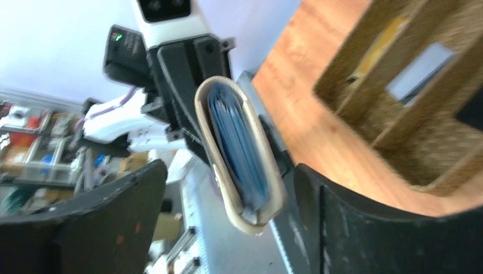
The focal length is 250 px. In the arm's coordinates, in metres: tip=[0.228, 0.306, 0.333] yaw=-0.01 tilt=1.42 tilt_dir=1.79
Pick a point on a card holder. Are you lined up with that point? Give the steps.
Card holder: pixel (237, 146)
Going straight down, the gripper lands at: (437, 206)
Offset right in the picture ≈ 0.015 m, ignoring height (the point only appears left of the landing spot because of the viewpoint)
Offset up in the picture ≈ 0.006 m
Picture right, in the arm's axes = (cos(yaw), sin(yaw)) = (cos(-0.01), sin(-0.01)) = (1.000, -0.010)
Picture up, in the arm's axes = (-sin(yaw), cos(yaw)) = (0.010, 1.000)
Move = offset right * picture right + offset up * picture up = 0.015 * (1.000, -0.010) + 0.006 * (0.010, 1.000) = (0.015, 0.006) m
Target = tip + move = (0.228, 0.306) + (0.015, 0.006) = (0.243, 0.312) m
Distance to move = sqrt(0.015^2 + 0.006^2) = 0.016 m
Lined up (within 0.02 m)? 0.016 < 0.02, so yes
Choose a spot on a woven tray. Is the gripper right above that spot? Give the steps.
Woven tray: pixel (428, 145)
Going straight down, the gripper lands at: (437, 206)
Offset right in the picture ≈ 0.013 m, ignoring height (the point only appears left of the landing spot because of the viewpoint)
Offset up in the picture ≈ 0.079 m
Picture right, in the arm's axes = (cos(yaw), sin(yaw)) = (cos(-0.01), sin(-0.01)) = (1.000, -0.010)
Picture up, in the arm's axes = (-sin(yaw), cos(yaw)) = (0.010, 1.000)
Move = offset right * picture right + offset up * picture up = 0.013 * (1.000, -0.010) + 0.079 * (0.010, 1.000) = (0.014, 0.079) m
Target = tip + move = (0.228, 0.306) + (0.014, 0.079) = (0.242, 0.385) m
Distance to move = sqrt(0.014^2 + 0.079^2) = 0.080 m
Lined up (within 0.02 m)? 0.080 >= 0.02, so no
